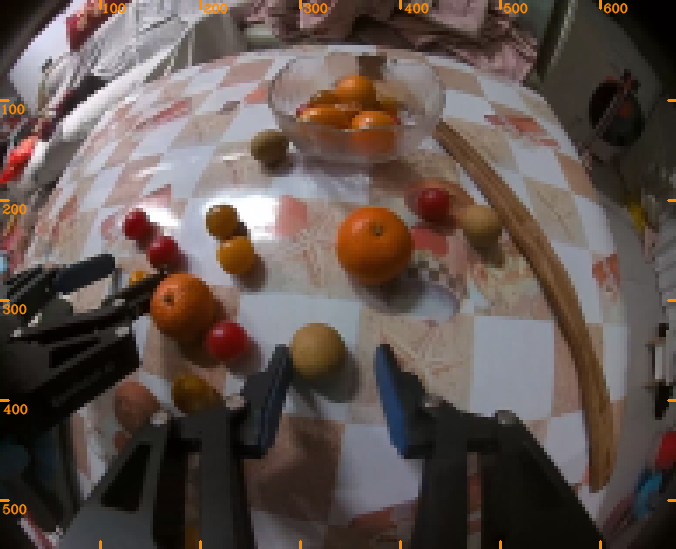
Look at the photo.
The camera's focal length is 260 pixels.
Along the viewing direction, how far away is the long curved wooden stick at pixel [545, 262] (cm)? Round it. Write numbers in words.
Thirteen centimetres.
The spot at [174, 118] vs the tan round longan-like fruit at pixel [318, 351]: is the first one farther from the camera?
Yep.
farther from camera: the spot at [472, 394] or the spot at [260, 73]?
The spot at [260, 73].
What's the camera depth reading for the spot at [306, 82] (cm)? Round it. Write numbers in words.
Seventeen centimetres.
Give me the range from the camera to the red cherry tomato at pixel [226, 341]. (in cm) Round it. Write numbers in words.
Twelve centimetres.
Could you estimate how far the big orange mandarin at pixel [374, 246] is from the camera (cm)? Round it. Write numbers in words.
Eleven centimetres.
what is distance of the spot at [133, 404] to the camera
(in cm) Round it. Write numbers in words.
Twelve centimetres.
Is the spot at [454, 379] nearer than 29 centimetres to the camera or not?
Yep.
